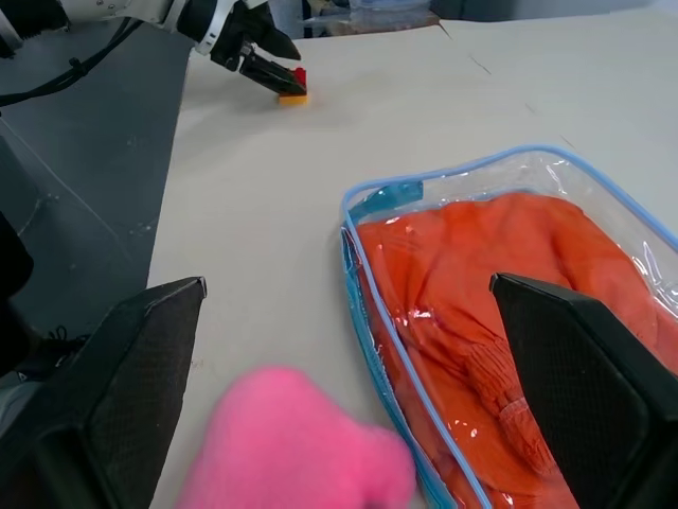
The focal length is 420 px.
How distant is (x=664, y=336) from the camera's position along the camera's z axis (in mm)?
226

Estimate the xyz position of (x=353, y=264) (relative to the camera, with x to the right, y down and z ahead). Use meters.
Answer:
(0.013, 0.007, 0.258)

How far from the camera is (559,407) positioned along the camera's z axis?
0.074 meters

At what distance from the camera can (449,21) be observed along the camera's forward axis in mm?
707

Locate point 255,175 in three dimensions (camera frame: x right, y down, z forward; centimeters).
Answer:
(-7.0, -7.1, 38.4)

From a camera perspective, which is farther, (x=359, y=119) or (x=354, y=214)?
(x=359, y=119)

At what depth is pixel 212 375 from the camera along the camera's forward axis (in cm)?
24.1

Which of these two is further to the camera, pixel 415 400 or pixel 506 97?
pixel 506 97

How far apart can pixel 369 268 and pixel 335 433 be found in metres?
0.102

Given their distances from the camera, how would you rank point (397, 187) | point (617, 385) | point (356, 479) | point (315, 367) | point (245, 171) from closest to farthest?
point (617, 385)
point (356, 479)
point (315, 367)
point (397, 187)
point (245, 171)

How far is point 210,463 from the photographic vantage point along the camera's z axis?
0.514ft

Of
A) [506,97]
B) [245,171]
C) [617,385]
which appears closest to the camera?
[617,385]

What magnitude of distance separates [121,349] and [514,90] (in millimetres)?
558

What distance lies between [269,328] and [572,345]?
21.2cm

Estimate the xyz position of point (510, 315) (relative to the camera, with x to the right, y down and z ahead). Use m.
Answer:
(0.040, 0.014, 0.094)

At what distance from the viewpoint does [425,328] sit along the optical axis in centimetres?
22.8

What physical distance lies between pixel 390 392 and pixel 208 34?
14.07 inches

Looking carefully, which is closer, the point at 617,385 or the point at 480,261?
the point at 617,385

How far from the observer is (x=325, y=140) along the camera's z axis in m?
0.427

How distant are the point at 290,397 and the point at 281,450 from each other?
0.022 metres

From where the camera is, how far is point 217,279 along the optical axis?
11.58 inches

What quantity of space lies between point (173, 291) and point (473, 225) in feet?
0.788

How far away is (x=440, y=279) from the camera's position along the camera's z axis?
0.818 feet
